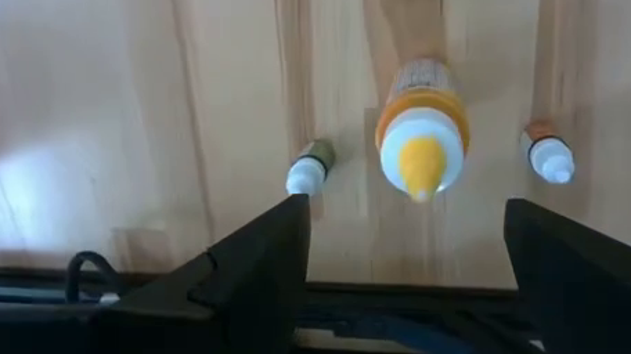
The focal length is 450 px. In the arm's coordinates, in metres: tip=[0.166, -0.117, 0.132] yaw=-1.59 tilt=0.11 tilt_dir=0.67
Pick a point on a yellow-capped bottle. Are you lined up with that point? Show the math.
Yellow-capped bottle: at (421, 136)
Going straight down, the gripper lands at: (407, 178)
Gap right in the image ≈ 0.004 m
Gap up in the image ≈ 0.011 m
Image right, in the arm's axes = (cos(yaw), sin(yaw)) = (cos(-1.59), sin(-1.59)) = (-0.019, -1.000)
Image up, in the arm's axes = (-sin(yaw), cos(yaw)) = (1.000, -0.019)
Move = gap right × image right + gap up × image up = 0.004 × (-0.019, -1.000) + 0.011 × (1.000, -0.019) = (0.011, -0.004) m
Target = tip + move = (0.166, -0.117) + (0.011, -0.004) = (0.177, -0.121) m
Length of the move = √(0.011² + (-0.004)²) = 0.012 m
Lined up (within 0.02 m)? 0.012 < 0.02, so yes
